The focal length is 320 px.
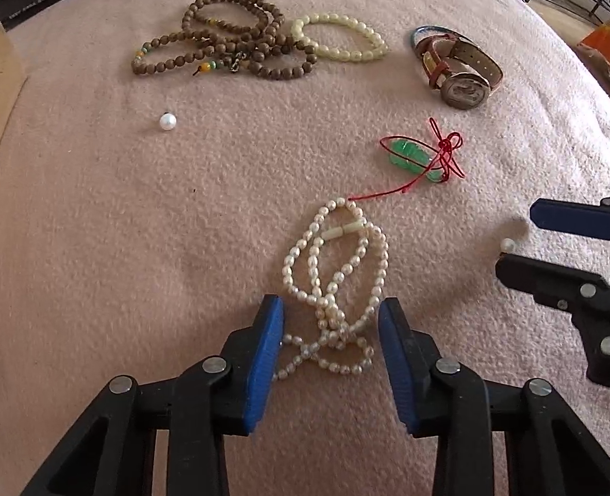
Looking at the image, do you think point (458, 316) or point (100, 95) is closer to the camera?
point (458, 316)

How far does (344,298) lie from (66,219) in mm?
140

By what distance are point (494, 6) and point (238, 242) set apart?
1.281 feet

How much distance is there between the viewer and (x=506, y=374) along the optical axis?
0.123m

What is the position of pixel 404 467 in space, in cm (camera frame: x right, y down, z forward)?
(4.0, 9.5, 10.8)

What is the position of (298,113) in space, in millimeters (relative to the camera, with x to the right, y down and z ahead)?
(-4, -70, 156)

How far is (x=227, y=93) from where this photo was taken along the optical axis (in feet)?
0.516

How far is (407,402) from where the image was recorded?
0.072 metres

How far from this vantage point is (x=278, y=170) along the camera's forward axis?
144 millimetres

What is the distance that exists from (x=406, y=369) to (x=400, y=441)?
0.060m

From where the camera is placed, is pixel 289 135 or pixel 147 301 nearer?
pixel 147 301

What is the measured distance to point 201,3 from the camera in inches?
7.06

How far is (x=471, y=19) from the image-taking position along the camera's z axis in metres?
0.217

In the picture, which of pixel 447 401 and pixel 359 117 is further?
pixel 359 117

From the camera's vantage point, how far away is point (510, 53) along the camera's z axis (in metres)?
0.205

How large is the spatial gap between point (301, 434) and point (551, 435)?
91 mm

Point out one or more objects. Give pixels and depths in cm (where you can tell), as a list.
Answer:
- pearl necklace (334, 281)
- wooden beads (229, 38): 16.9 cm

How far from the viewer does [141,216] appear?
0.131 m
